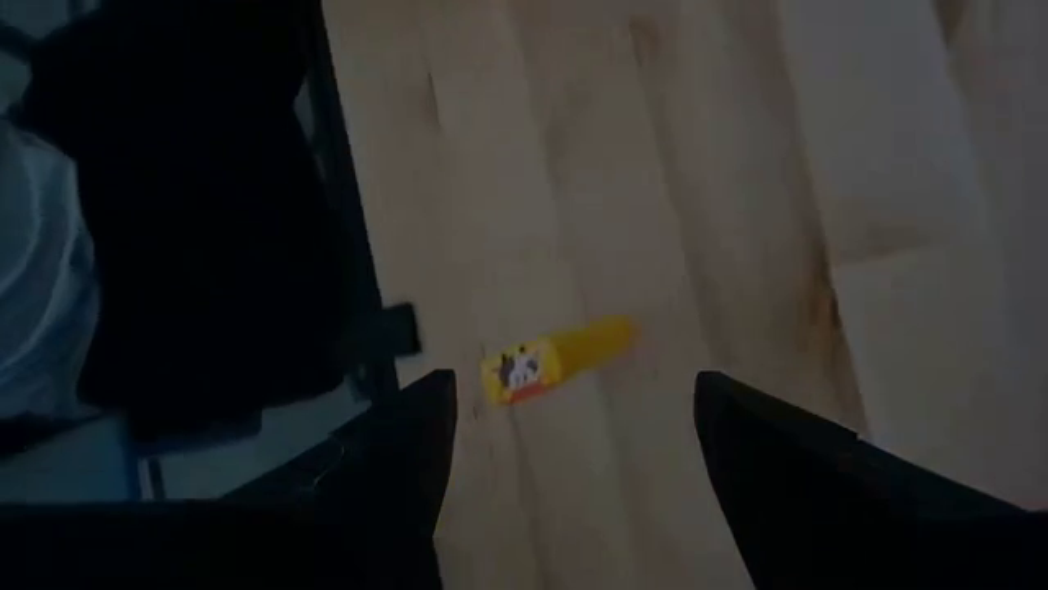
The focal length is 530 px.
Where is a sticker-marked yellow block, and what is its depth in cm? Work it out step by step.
Location: (557, 361)
Opposite edges: (550, 334), (567, 380)
Apparent span = √((567 - 550)² + (380 - 334)²) = 49 px
Real span ≈ 1.4 cm
Depth = focal length · real span / apparent span = 530 · 1.4 / 49 = 15.1 cm
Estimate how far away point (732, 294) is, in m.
0.197
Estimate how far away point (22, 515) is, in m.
0.035
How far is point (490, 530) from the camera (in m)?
0.249
